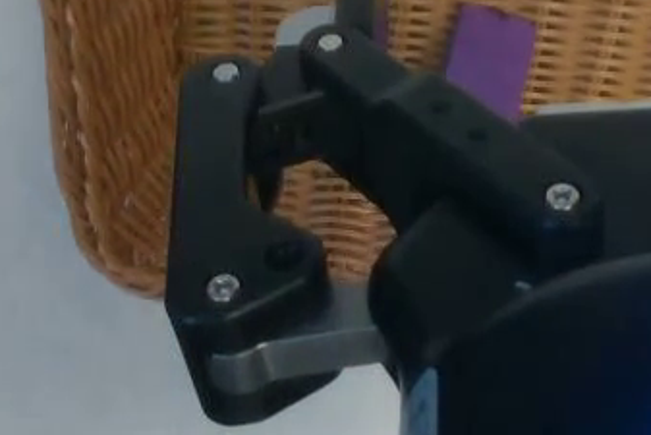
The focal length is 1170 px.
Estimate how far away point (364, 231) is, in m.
0.47
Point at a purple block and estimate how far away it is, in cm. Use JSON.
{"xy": [495, 43], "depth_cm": 43.0}
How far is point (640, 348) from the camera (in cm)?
11.1
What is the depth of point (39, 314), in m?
0.54
